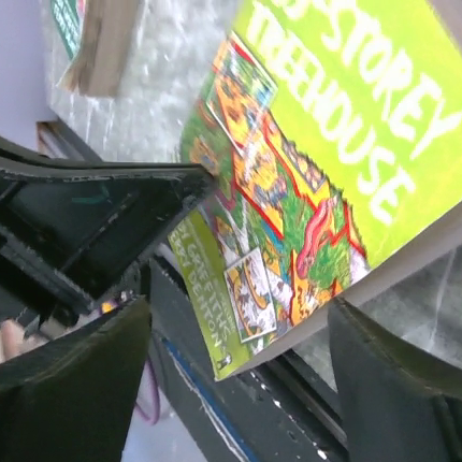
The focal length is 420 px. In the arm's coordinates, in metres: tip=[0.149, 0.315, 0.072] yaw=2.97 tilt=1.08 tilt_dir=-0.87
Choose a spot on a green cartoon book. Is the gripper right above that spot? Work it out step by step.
Green cartoon book: at (345, 124)
Going straight down, the gripper lands at: (302, 291)
Offset right in the image ≈ 0.015 m
Offset up in the image ≈ 0.062 m
Image right, in the arm's axes = (cos(yaw), sin(yaw)) = (cos(2.97), sin(2.97)) = (-0.985, 0.171)
Image up, in the arm's axes = (-sin(yaw), cos(yaw)) = (-0.171, -0.985)
Move = offset right × image right + offset up × image up = 0.015 × (-0.985, 0.171) + 0.062 × (-0.171, -0.985) = (-0.025, -0.059) m
Goal = tip + move = (0.149, 0.315) + (-0.025, -0.059) = (0.124, 0.256) m
Distance to move = √((-0.025)² + (-0.059)²) = 0.064 m
Lined up (within 0.02 m)? 0.064 ≥ 0.02, so no
